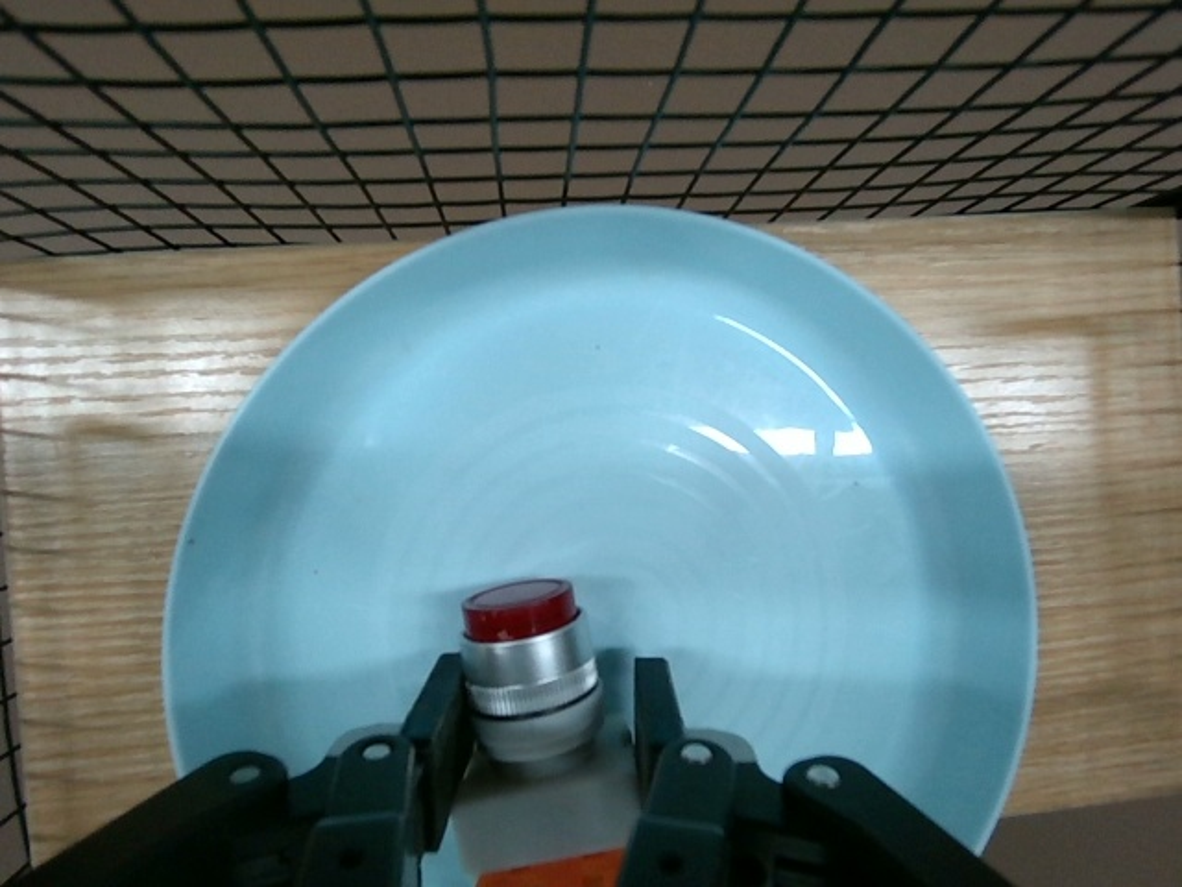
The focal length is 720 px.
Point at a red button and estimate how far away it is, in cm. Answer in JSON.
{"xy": [514, 610], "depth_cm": 14.0}
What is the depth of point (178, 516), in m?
0.158
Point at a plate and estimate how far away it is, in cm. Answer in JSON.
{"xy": [651, 407], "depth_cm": 16.4}
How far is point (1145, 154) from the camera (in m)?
0.150
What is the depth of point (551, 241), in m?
0.149
